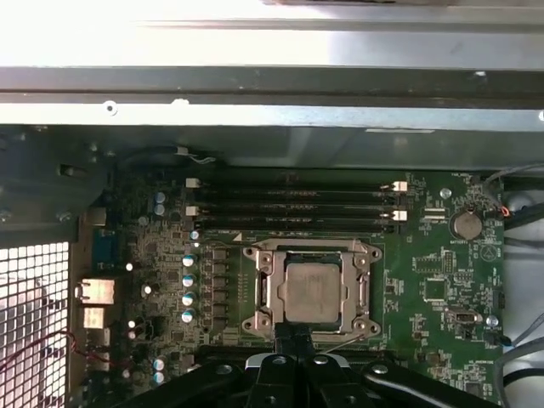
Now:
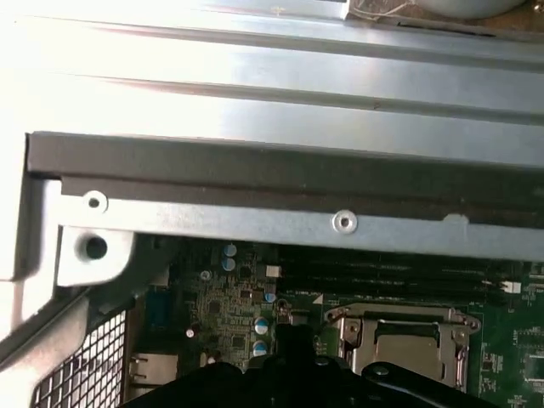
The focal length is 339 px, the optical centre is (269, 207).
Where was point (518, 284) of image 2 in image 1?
[405, 212]
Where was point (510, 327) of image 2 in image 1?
[409, 255]
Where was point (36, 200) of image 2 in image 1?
out of view
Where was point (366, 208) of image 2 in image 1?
[123, 99]
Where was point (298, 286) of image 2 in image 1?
[220, 226]
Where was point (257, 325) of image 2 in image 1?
[185, 259]
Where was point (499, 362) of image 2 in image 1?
[400, 286]
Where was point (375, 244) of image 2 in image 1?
[130, 121]
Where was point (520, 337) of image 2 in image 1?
[418, 263]
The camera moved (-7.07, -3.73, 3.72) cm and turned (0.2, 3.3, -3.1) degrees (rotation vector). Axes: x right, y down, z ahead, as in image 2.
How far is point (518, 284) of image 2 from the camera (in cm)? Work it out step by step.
Same point in image 1: (405, 212)
Lens distortion: small
Corrected for the turn = (405, 212) rotated by (-0.2, -3.3, 3.1) degrees = (382, 220)
Shift in x = 382 − 518 = -136 px
Pixels from centre = 382 − 269 = 113 px
Depth = (focal length × move right − pixels from centre × move ahead) / shift = (339 × (-7.07) − 113 × 3.72) / (-136) = (-2396.73 − 420.36) / (-136) = -2817.09 / (-136) = 20.7 cm
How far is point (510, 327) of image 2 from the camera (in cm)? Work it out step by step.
Same point in image 1: (409, 255)
Lens distortion: small
Corrected for the turn = (409, 255) rotated by (-0.2, -3.3, 3.1) degrees = (384, 262)
Shift in x = 384 − 510 = -126 px
Pixels from centre = 384 − 269 = 115 px
Depth = (focal length × move right − pixels from centre × move ahead) / shift = (339 × (-7.07) − 115 × 3.72) / (-126) = (-2396.73 − 427.8) / (-126) = -2824.53 / (-126) = 22.4 cm
